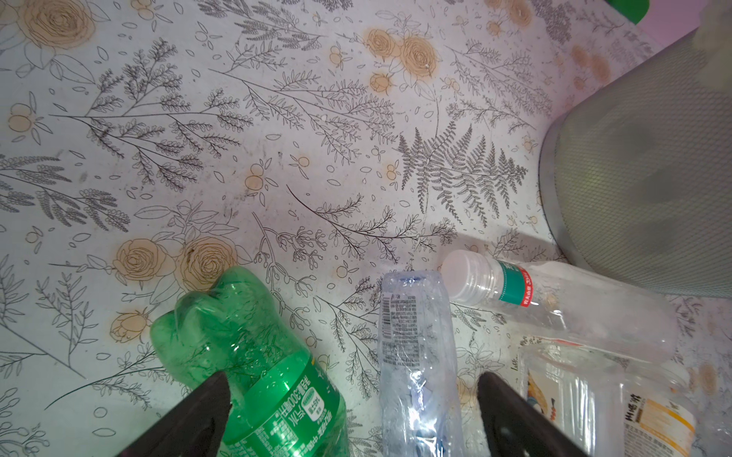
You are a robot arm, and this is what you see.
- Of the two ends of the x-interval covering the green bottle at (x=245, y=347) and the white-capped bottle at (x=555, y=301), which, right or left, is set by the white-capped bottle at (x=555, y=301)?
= right
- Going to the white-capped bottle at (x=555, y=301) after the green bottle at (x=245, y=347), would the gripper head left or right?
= right
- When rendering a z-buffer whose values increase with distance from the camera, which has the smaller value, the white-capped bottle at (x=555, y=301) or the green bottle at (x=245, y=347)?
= the green bottle
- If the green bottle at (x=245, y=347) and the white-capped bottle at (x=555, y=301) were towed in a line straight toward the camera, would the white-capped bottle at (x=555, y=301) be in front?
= no
